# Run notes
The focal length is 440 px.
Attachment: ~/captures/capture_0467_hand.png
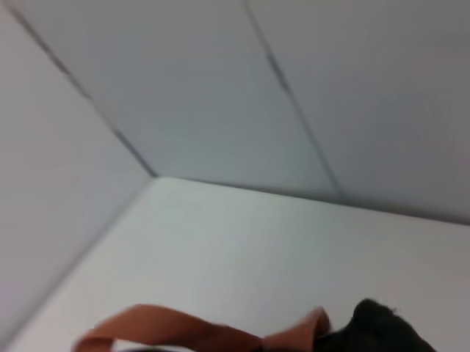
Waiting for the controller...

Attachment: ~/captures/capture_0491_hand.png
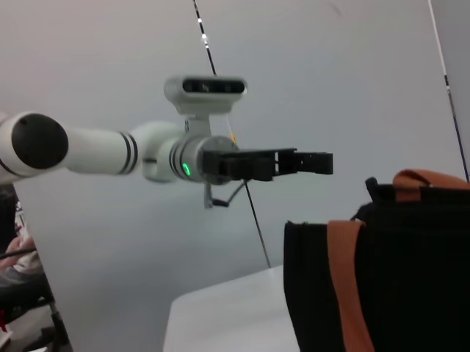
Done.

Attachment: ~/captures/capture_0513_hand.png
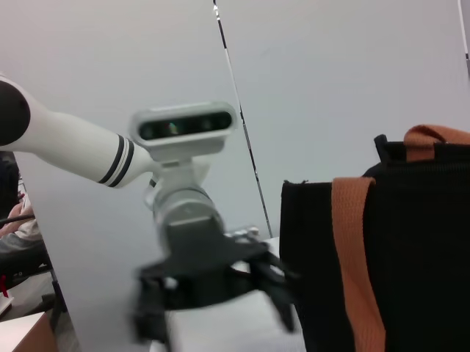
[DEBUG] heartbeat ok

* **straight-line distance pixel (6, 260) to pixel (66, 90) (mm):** 1926
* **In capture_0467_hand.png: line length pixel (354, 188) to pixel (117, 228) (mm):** 437
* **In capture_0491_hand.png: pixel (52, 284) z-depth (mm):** 821
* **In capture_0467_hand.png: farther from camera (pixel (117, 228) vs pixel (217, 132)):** pixel (117, 228)
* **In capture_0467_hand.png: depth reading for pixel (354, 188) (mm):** 533
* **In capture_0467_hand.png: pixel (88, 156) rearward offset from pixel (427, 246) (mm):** 303
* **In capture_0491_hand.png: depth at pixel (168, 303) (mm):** 838
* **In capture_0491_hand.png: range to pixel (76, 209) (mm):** 804
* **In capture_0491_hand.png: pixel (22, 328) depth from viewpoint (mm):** 2795
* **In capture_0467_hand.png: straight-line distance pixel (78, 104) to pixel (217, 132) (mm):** 280
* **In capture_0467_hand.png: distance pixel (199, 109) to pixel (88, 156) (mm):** 279
